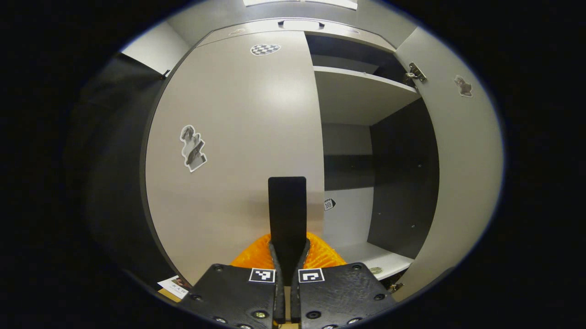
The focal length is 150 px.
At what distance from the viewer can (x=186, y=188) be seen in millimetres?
138

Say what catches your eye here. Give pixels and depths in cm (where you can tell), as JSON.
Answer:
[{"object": "pale panel", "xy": [462, 183]}, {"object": "hinge", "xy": [415, 73]}, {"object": "pale shelf", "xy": [362, 91], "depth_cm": 22.8}, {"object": "checkered sticker", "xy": [265, 49]}, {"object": "cut-out sticker", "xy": [192, 148], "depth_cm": 14.1}]

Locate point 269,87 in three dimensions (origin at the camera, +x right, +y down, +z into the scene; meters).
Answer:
(-0.027, -0.106, 0.149)

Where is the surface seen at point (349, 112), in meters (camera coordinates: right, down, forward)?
(0.151, -0.163, 0.341)

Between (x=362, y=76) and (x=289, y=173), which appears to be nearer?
(x=289, y=173)

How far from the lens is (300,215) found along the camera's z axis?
0.107 m

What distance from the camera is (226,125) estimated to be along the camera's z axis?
0.473 feet

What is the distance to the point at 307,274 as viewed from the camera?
0.059m

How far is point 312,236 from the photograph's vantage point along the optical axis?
119mm

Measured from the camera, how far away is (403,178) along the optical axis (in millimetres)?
296

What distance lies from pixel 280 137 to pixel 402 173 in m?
0.339

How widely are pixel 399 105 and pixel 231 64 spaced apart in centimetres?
36.6

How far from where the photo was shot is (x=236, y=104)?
14.6 cm

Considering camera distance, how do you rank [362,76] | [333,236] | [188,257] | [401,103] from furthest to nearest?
[333,236] → [401,103] → [362,76] → [188,257]

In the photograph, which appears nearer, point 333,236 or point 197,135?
point 197,135

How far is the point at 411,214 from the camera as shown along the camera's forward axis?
0.813ft

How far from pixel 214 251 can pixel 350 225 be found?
18.43 inches

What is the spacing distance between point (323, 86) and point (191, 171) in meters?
0.257
